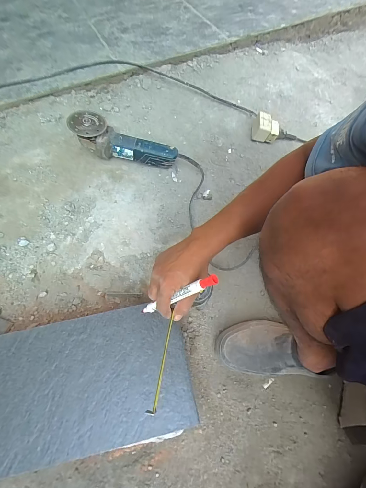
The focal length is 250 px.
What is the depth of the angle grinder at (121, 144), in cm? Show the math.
Opposite edges: (66, 121), (170, 167)
Physical span across the view ≈ 31.7 cm
Span in the image = sqrt((170 - 66)^2 + (167 - 121)^2) = 114 px
Depth = focal length * physical span / span in the image = 250 * 31.7 / 114 = 69.5 cm
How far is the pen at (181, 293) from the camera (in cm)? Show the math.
Opposite edges: (143, 313), (217, 277)
Physical span across the view ≈ 12.7 cm
Span in the image = sqrt((217 - 143)^2 + (313 - 277)^2) = 82 px
Depth = focal length * physical span / span in the image = 250 * 12.7 / 82 = 38.7 cm
